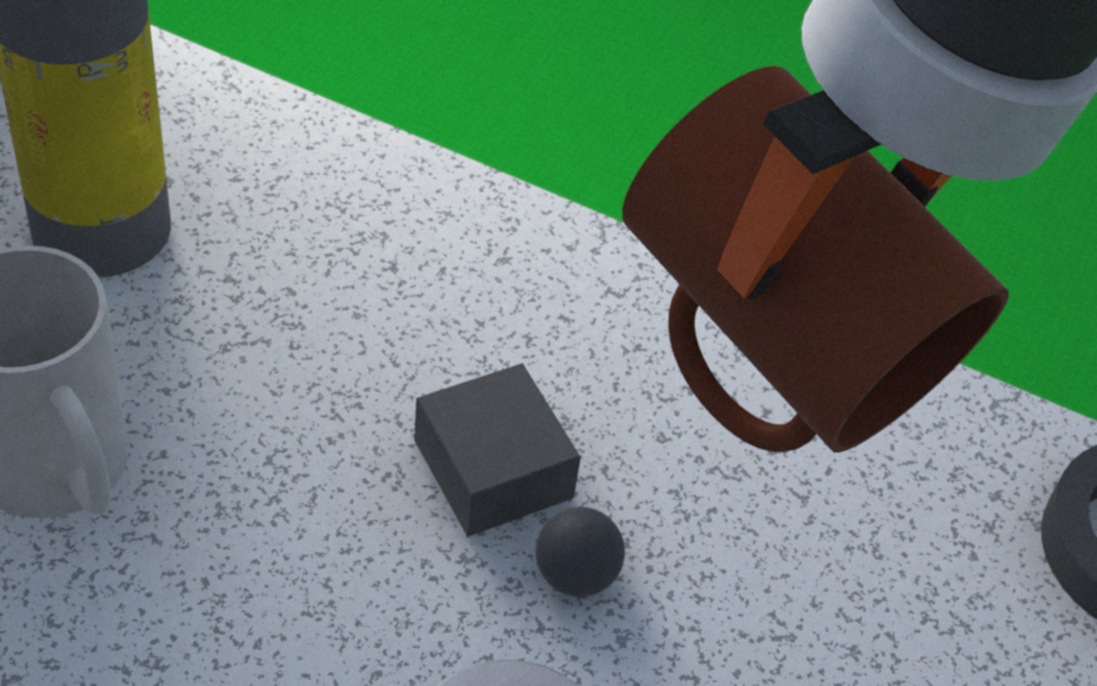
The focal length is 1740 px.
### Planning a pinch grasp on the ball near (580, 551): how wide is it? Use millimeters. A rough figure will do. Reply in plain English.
Around 41 mm across.

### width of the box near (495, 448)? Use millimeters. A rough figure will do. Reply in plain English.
The box near (495, 448): about 68 mm.

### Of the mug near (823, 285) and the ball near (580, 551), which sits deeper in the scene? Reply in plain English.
The ball, by depth.

